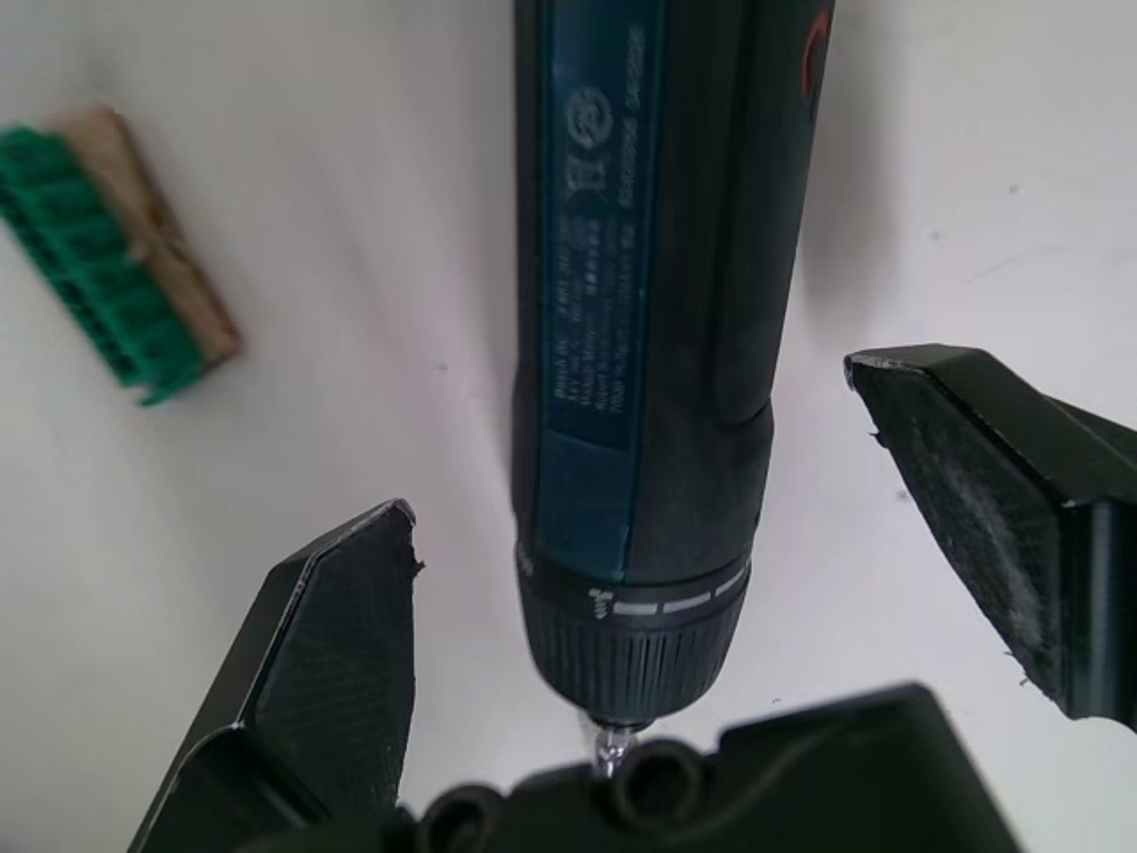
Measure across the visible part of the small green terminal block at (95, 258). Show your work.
Real size ≈ 1.5 cm
Opposite edges: (51, 287), (126, 239)
Size in the image = √((126 − 51)² + (287 − 239)²) = 89 px
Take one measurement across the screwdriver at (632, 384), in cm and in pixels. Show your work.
Real size ≈ 3.6 cm
Opposite edges: (516, 384), (772, 386)
Size in the image = √((772 − 516)² + (386 − 384)²) = 256 px
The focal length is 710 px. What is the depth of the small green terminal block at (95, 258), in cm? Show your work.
Depth = focal length × real size / size in the image = 710 × 1.5 / 89 = 12.0 cm
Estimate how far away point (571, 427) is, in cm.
9.7
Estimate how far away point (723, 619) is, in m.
0.112
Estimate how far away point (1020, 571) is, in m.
0.071
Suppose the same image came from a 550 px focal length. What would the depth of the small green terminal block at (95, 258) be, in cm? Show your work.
Depth = focal length × real size / size in the image = 550 × 1.5 / 89 = 9.3 cm
